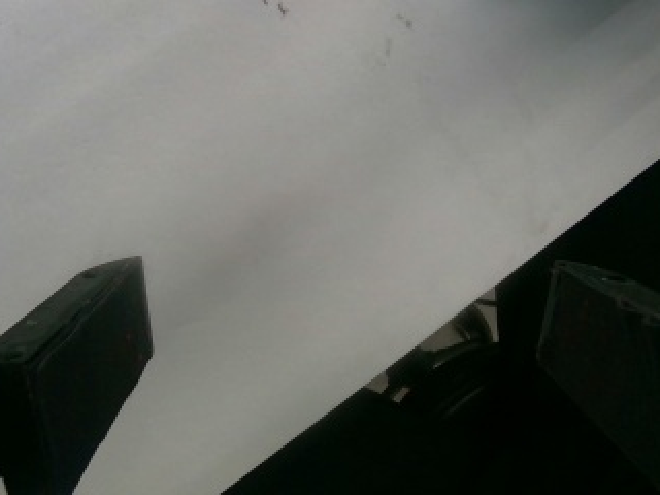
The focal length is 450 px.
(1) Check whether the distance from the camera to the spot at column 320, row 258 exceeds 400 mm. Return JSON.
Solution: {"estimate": false}
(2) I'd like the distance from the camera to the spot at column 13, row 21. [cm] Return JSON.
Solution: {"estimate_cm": 16.2}
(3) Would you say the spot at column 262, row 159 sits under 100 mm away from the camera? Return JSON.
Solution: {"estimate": false}
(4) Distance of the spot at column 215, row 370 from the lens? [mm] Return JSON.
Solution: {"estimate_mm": 205}
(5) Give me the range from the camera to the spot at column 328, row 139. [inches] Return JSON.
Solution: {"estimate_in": 8.0}
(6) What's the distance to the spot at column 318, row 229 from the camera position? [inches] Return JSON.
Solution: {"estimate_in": 8.2}
